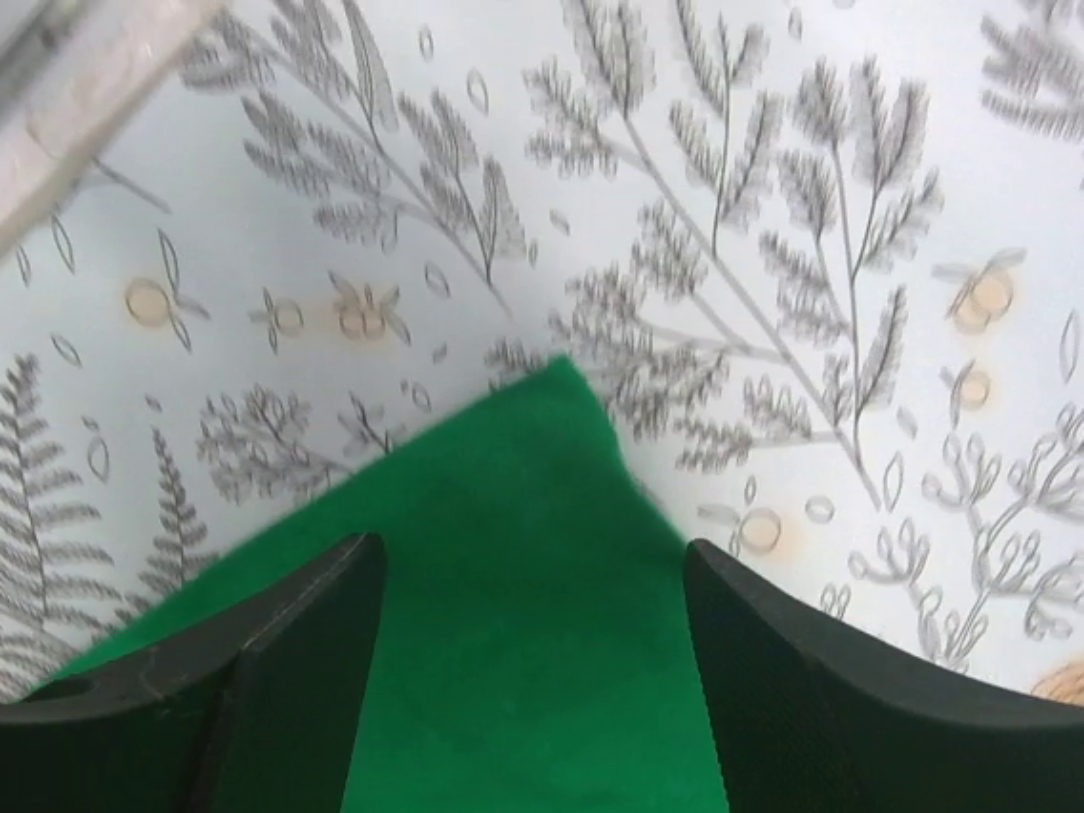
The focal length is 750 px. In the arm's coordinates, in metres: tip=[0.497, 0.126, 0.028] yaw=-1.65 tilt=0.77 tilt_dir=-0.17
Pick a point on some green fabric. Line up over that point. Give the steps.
Green fabric: pixel (535, 773)
Going straight down, the gripper lands at: (525, 547)
Error right in the image ~ 0.003 m
Error up in the image ~ -0.051 m
Image right, in the arm's axes = (cos(yaw), sin(yaw)) = (cos(-1.65), sin(-1.65)) = (-0.079, -0.997)
Image up, in the arm's axes = (-sin(yaw), cos(yaw)) = (0.997, -0.079)
Move = error right * image right + error up * image up = 0.003 * (-0.079, -0.997) + (-0.051) * (0.997, -0.079) = (-0.051, 0.001) m
New position = tip + move = (0.497, 0.126) + (-0.051, 0.001) = (0.446, 0.127) m
Distance to move = sqrt((-0.051)**2 + 0.001**2) = 0.051 m
Lined up before moving (within 0.02 m)? 0.051 >= 0.02, so no
